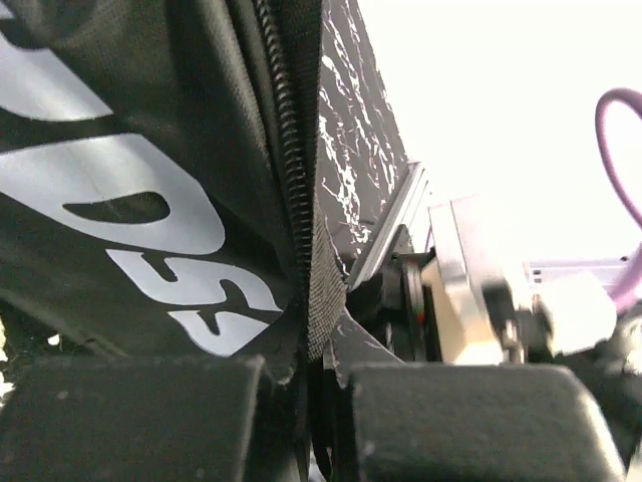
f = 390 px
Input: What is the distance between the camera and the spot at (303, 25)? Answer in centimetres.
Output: Measured from the camera, the spot at (303, 25) is 7.8 cm away.
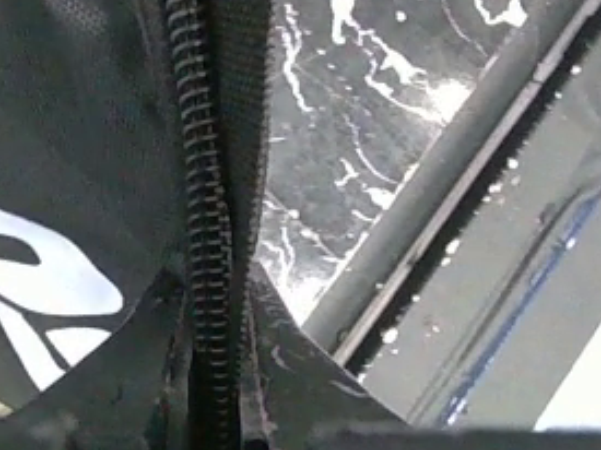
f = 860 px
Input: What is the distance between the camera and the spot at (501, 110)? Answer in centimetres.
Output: Measured from the camera, the spot at (501, 110) is 40.5 cm away.
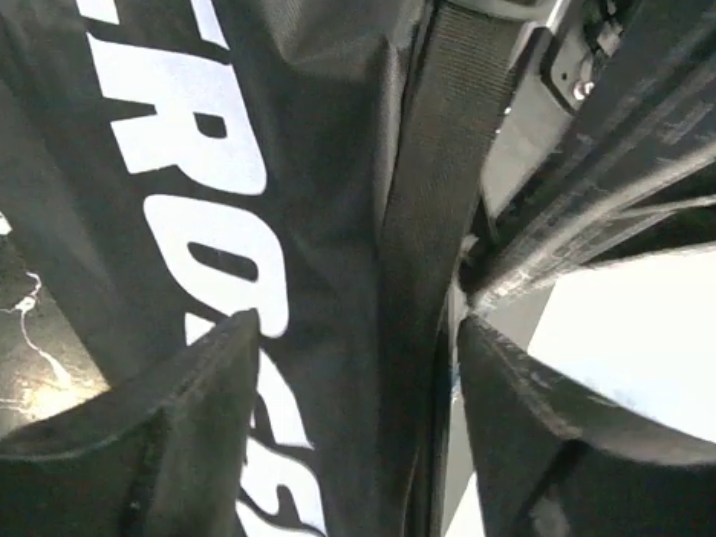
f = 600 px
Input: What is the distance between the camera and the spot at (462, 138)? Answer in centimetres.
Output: Measured from the camera, the spot at (462, 138) is 12.3 cm away.
